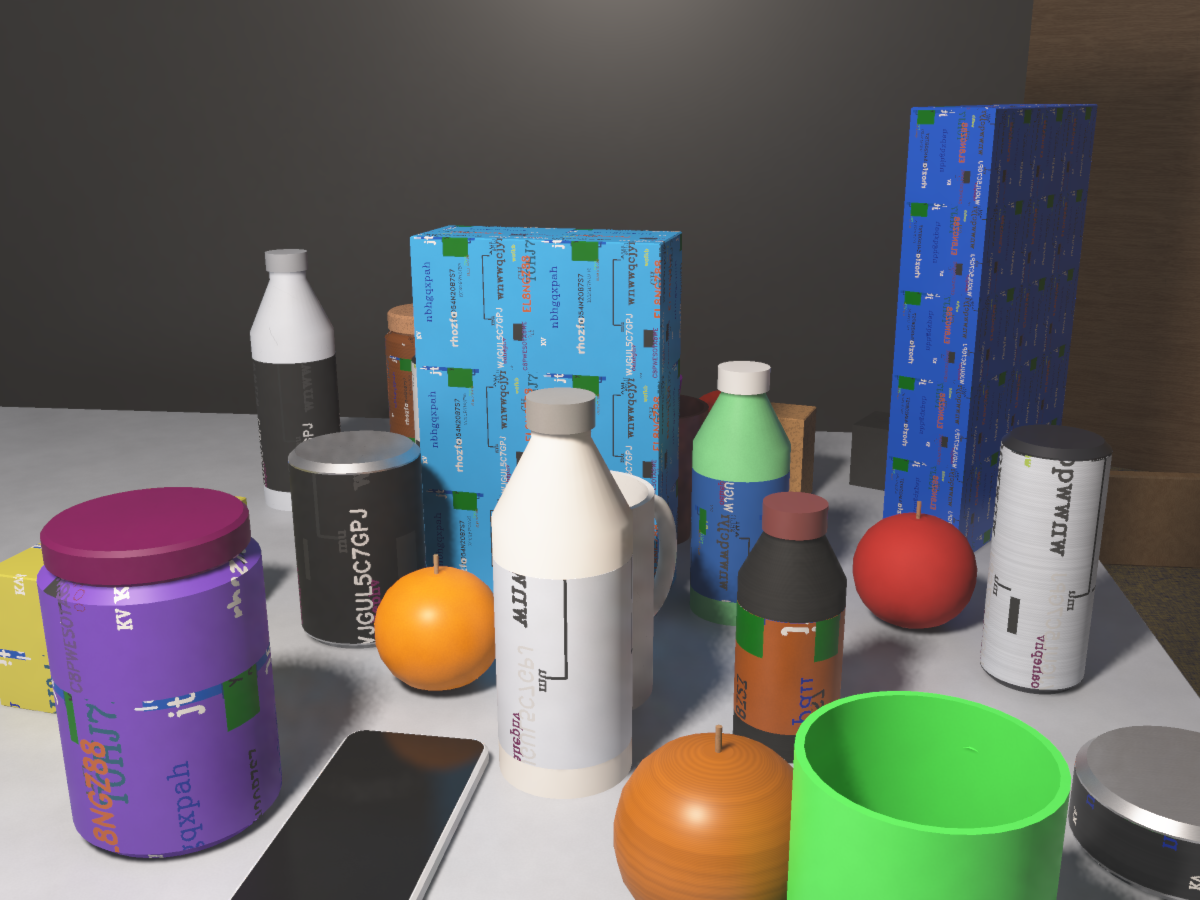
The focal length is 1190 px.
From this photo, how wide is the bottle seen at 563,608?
6.0 cm
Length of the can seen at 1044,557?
13.9 cm
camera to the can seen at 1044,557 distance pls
59.8 cm
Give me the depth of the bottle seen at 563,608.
50.6 cm
